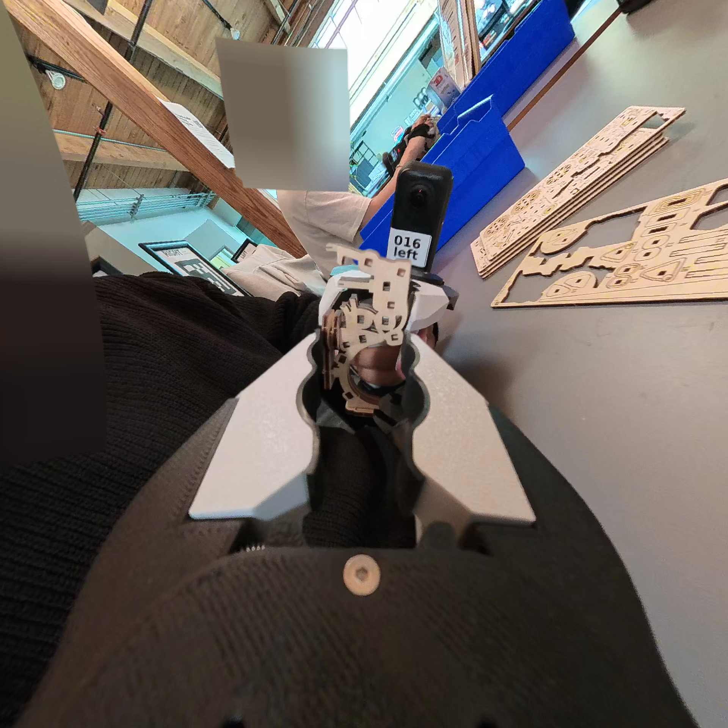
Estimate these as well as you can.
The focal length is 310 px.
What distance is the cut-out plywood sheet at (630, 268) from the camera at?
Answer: 19.1 centimetres
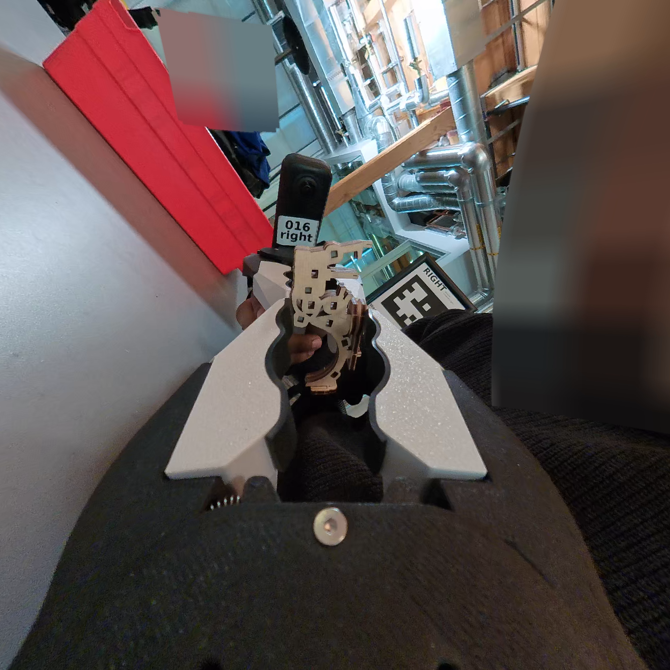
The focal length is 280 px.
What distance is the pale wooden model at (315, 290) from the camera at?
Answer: 13.0 centimetres
